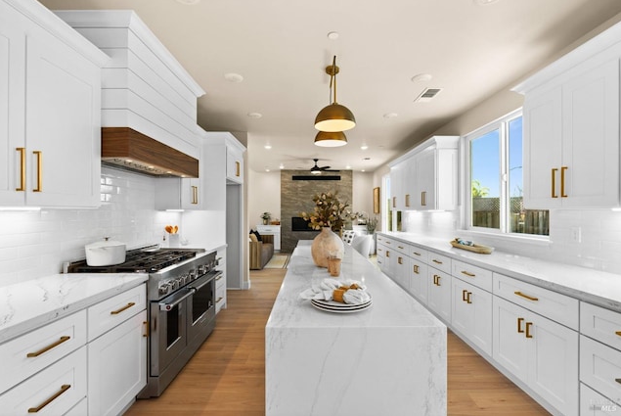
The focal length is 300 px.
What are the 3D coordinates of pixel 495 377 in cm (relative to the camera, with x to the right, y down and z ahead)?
(150, 137, 246)

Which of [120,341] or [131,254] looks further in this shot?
[131,254]

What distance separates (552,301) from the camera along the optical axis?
192 cm

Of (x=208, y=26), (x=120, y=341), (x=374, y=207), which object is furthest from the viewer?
(x=374, y=207)

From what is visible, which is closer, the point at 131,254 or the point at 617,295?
the point at 617,295

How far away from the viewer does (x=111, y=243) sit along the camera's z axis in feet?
7.60

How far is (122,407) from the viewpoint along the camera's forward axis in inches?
76.0

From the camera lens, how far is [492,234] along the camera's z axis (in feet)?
11.6

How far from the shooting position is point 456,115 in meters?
4.38

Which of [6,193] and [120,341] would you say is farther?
[120,341]

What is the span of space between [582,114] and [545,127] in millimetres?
307

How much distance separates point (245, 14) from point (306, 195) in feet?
26.7

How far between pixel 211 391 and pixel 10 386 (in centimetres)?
139

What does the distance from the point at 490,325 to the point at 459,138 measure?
9.01 ft

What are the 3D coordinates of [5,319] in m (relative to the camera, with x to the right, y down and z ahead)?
(-1.26, 0.46, 1.26)

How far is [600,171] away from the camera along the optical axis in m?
1.88

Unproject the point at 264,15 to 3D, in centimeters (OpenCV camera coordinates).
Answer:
(-32, -134, 212)

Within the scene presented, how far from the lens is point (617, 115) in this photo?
1.78m

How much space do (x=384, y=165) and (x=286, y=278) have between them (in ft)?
23.9

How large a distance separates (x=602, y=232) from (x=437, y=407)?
2.07 metres

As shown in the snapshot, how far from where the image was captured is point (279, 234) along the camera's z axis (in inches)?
394

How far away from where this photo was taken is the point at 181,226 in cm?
407

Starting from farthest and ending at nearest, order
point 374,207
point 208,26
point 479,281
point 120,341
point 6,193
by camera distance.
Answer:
1. point 374,207
2. point 479,281
3. point 208,26
4. point 120,341
5. point 6,193
